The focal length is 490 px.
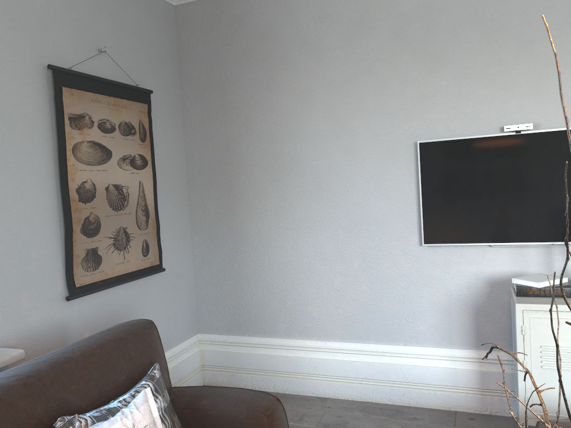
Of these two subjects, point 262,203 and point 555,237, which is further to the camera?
point 262,203

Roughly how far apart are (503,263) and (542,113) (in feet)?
2.74

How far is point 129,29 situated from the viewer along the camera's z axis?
2.95 m

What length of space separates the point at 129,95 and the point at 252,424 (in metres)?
1.95

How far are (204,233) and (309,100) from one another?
3.81ft

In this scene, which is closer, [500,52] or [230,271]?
[500,52]

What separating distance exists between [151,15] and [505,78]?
85.7 inches

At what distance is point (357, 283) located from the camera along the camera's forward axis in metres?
3.07

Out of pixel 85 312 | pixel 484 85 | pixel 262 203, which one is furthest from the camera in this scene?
pixel 262 203

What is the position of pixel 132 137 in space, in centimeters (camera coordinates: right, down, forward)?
(-89, -43, 288)

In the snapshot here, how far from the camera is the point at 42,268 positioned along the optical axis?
7.56 feet

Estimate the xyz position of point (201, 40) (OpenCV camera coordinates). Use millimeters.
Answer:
(-569, -1152, 3352)

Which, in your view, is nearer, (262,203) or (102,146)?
(102,146)

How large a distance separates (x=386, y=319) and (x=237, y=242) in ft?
3.59

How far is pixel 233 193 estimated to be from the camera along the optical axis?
334cm

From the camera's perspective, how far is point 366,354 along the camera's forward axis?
10.0 feet

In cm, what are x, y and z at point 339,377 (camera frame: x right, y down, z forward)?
(34, 105, 312)

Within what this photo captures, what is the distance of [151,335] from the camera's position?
209 centimetres

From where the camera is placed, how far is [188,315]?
342 centimetres

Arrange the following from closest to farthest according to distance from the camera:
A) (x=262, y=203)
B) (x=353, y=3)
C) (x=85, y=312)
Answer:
(x=85, y=312)
(x=353, y=3)
(x=262, y=203)

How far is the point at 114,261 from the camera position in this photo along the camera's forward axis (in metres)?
2.71

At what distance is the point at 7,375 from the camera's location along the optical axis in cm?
154

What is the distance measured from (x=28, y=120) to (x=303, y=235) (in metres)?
1.69
